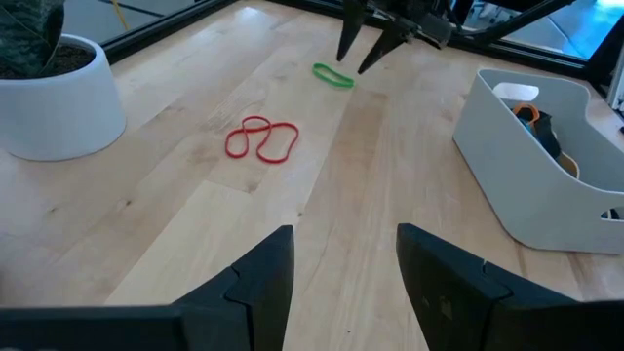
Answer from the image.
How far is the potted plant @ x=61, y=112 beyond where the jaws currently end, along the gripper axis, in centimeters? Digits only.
15.2
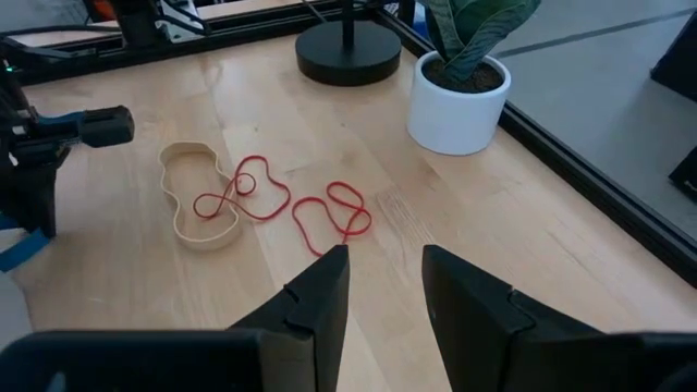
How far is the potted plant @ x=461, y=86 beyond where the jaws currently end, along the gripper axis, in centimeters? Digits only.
27.5
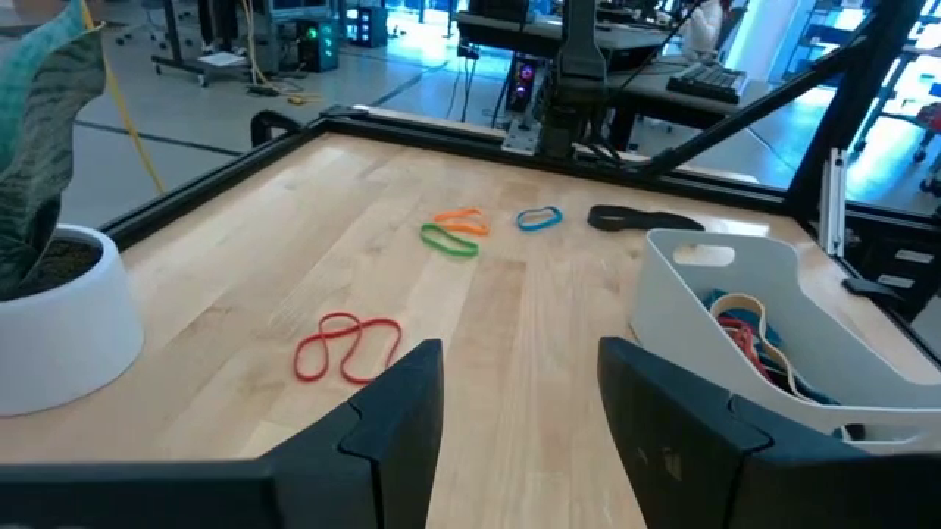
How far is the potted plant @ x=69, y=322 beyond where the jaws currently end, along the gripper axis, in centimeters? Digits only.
13.5
